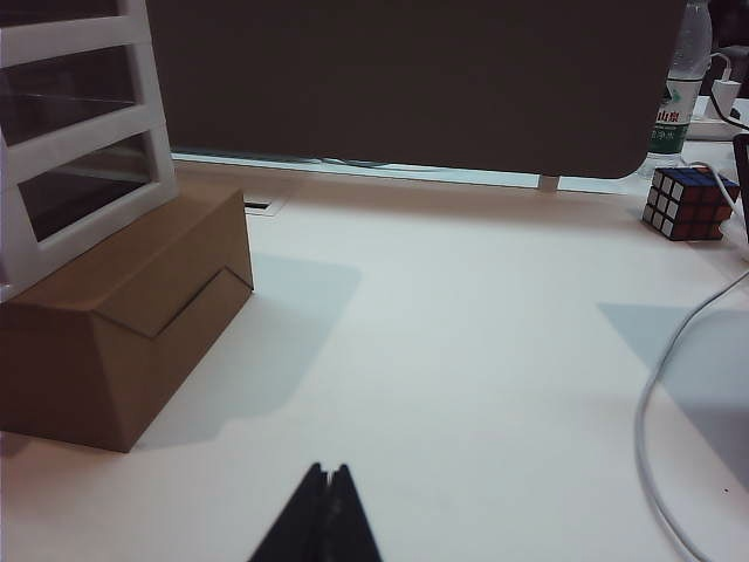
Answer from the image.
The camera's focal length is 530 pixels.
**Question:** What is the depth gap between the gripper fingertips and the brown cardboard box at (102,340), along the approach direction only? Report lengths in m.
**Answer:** 0.137 m

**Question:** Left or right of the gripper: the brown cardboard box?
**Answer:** left

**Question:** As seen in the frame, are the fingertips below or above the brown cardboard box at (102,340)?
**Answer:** below

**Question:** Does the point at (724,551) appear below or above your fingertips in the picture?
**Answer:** below

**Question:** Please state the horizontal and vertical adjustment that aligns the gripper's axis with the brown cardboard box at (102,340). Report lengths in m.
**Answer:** left by 0.127 m, down by 0.076 m

